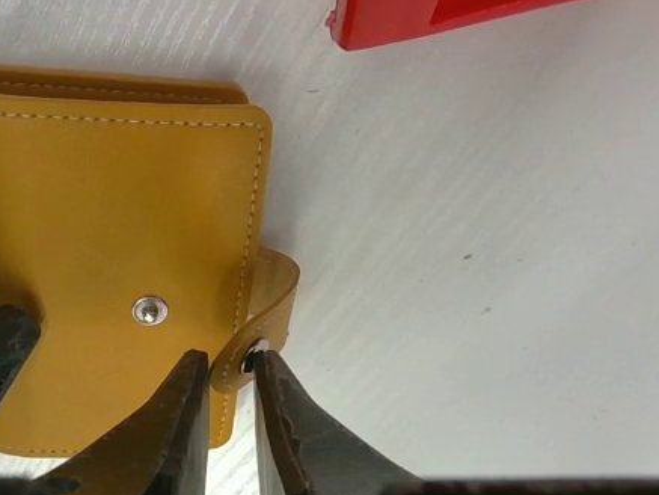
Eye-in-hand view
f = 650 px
Operator: What's the depth to the spot at pixel (35,53)? Give it in inches.
Robot: around 5.4 inches
Operator: What's the depth to the spot at pixel (474,219)? Give it in inches.
Robot: around 7.2 inches
Operator: What's the depth to the spot at pixel (213,370)? Give it in inches.
Robot: around 5.9 inches
Operator: What's the depth to the spot at pixel (484,307)? Give it in inches.
Robot: around 7.8 inches
Operator: What's the depth to the spot at pixel (228,344)? Give it in inches.
Robot: around 6.0 inches
Operator: What's the depth to the spot at pixel (157,109)? Give it in inches.
Robot: around 5.2 inches
Operator: dist the spot at pixel (564,470) to the spot at pixel (474,219)? Give it in inches.
Robot: around 4.6 inches
